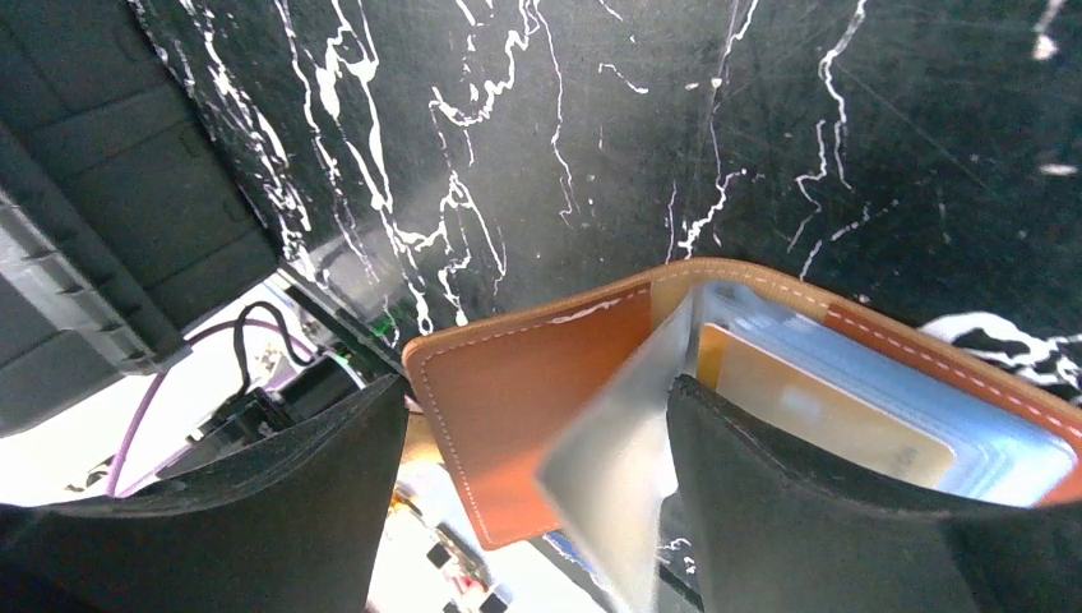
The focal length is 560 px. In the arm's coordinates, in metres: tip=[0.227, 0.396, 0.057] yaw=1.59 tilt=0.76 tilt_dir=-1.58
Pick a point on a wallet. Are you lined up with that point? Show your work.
Wallet: at (508, 373)
Spot straight below the gripper: (534, 383)
Error right in the image ≈ -0.002 m
Error up in the image ≈ 0.011 m
Image right, in the arm's axes = (cos(yaw), sin(yaw)) = (cos(1.59), sin(1.59)) = (-0.019, 1.000)
Image up, in the arm's axes = (-sin(yaw), cos(yaw)) = (-1.000, -0.019)
Move = error right · image right + error up · image up = -0.002 · (-0.019, 1.000) + 0.011 · (-1.000, -0.019) = (-0.011, -0.002) m
Goal = tip + move = (0.227, 0.396) + (-0.011, -0.002) = (0.216, 0.394) m
Length of the move = √((-0.011)² + (-0.002)²) = 0.011 m
Lined up (within 0.02 m)? 0.011 < 0.02, so yes
